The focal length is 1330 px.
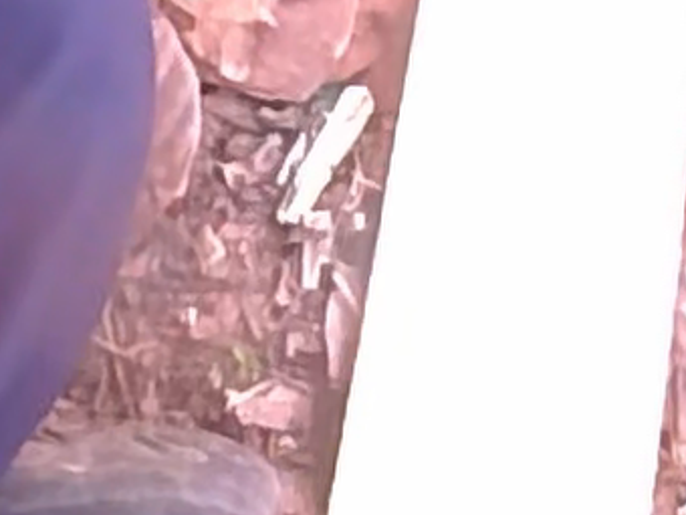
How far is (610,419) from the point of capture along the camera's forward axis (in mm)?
474

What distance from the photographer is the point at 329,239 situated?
498mm

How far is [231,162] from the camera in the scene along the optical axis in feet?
1.672

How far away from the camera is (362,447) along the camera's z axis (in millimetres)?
478

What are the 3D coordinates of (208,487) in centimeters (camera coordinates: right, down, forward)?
(-3.8, 6.6, 40.2)

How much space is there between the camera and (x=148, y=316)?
19.53 inches

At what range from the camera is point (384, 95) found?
51.6 cm

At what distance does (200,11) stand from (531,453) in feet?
0.681

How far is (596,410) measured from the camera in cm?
47.6

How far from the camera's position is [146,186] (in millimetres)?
495

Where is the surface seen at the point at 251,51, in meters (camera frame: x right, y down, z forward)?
(-0.034, -0.078, 0.514)

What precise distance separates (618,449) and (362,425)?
3.59 inches

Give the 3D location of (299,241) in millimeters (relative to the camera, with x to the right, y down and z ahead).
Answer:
(-15, -6, 501)

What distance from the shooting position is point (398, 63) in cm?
51.4

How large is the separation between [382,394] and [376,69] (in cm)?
12.5
